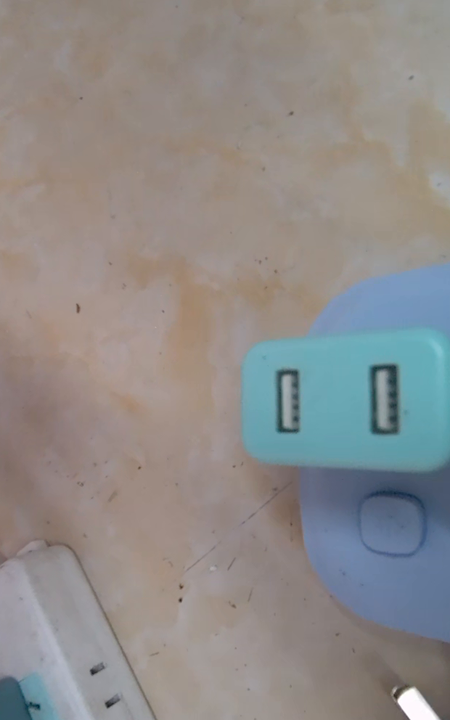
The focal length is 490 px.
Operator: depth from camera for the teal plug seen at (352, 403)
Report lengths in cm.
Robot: about 8.6 centimeters
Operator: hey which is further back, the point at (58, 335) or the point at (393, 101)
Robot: the point at (58, 335)
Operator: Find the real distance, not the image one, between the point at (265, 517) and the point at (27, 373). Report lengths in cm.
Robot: about 13.5 centimeters
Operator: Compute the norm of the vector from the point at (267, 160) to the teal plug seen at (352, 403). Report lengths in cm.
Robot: about 13.5 centimeters
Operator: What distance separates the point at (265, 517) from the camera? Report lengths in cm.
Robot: about 17.7 centimeters
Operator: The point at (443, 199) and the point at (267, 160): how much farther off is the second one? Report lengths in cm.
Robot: about 3.3 centimeters
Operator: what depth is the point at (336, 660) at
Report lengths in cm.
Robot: about 15.9 centimeters
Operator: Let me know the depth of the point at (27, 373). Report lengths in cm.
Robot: about 24.6 centimeters
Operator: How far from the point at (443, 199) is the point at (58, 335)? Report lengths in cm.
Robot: about 16.5 centimeters
